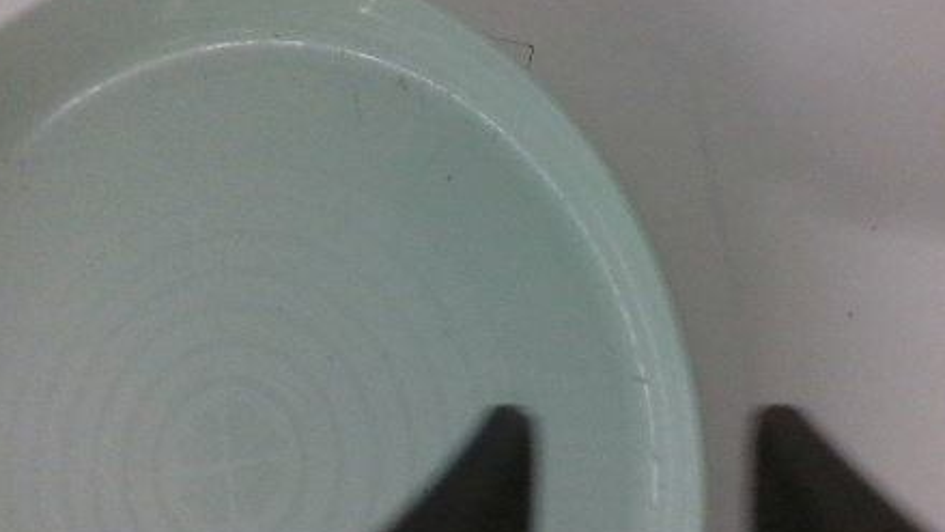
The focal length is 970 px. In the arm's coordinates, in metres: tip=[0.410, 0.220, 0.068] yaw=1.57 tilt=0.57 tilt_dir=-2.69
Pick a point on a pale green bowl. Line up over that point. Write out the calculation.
Pale green bowl: pixel (272, 246)
Spot straight below the gripper: (705, 453)
Gap right in the image ~ -0.082 m
Gap up in the image ~ 0.037 m
Image right, in the arm's axes = (cos(yaw), sin(yaw)) = (cos(1.57), sin(1.57)) = (0.001, 1.000)
Image up, in the arm's axes = (-sin(yaw), cos(yaw)) = (-1.000, 0.001)
Move = gap right * image right + gap up * image up = -0.082 * (0.001, 1.000) + 0.037 * (-1.000, 0.001) = (-0.037, -0.082) m
Goal = tip + move = (0.410, 0.220) + (-0.037, -0.082) = (0.373, 0.138) m
Length of the move = sqrt((-0.037)**2 + (-0.082)**2) = 0.090 m
Lined up before moving (within 0.02 m)? 0.090 >= 0.02, so no
